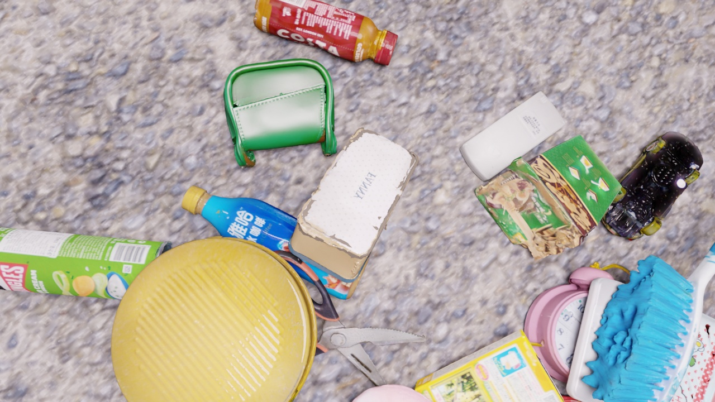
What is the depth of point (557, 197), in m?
0.552
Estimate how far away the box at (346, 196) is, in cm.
56.5
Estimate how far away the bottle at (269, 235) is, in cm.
58.6
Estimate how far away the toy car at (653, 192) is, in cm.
64.4
